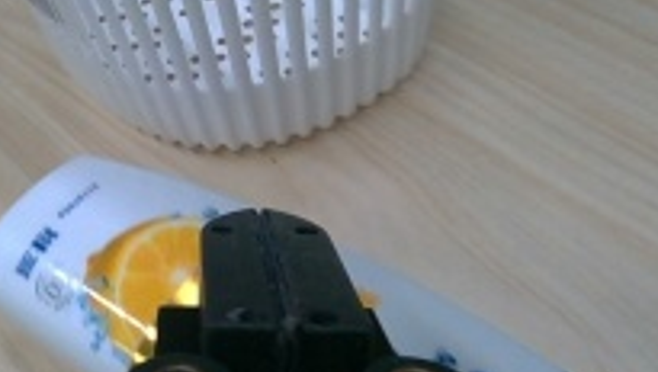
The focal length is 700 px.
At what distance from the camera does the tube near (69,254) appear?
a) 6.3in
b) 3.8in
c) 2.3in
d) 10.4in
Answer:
a
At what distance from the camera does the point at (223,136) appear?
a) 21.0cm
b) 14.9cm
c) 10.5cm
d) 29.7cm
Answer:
a
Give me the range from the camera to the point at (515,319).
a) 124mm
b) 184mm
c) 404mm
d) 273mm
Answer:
b
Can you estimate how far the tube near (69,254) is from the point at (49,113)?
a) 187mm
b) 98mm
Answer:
b
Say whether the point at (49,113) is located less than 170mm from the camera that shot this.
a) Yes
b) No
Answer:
b
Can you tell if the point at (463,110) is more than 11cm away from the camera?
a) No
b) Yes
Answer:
b
